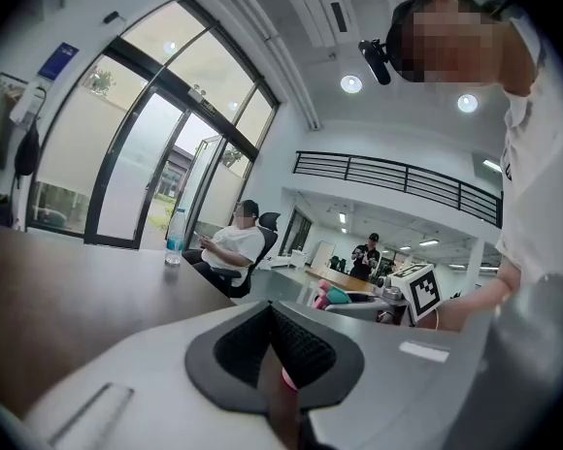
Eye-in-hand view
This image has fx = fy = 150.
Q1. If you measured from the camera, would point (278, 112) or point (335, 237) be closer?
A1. point (278, 112)

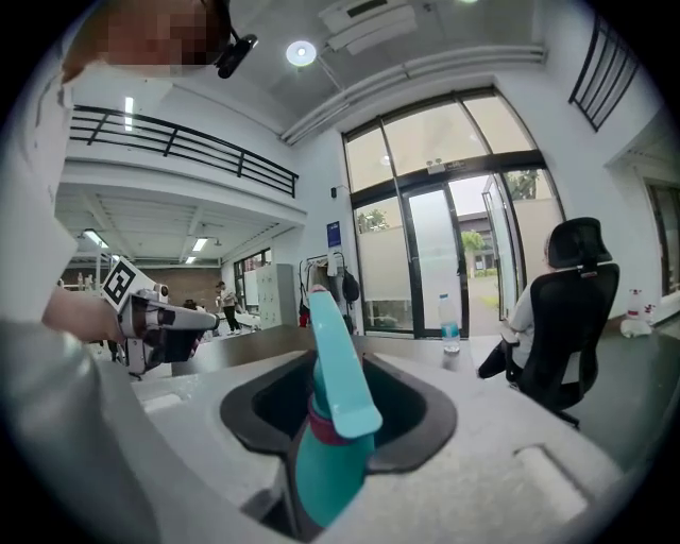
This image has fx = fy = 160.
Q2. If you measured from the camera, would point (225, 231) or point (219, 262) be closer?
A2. point (225, 231)

